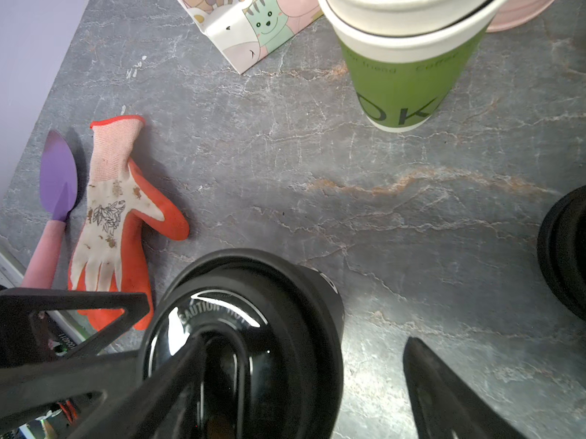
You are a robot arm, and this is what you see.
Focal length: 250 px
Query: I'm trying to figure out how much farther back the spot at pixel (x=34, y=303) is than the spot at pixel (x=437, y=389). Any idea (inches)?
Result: 3 inches.
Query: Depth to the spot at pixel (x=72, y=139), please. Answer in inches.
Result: 13 inches.
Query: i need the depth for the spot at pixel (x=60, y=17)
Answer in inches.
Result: 15 inches.
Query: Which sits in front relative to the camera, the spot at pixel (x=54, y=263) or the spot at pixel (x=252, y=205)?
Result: The spot at pixel (x=252, y=205).
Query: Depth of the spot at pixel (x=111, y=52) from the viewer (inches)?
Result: 13 inches.
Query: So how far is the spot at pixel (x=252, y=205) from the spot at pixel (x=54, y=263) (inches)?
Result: 10 inches.
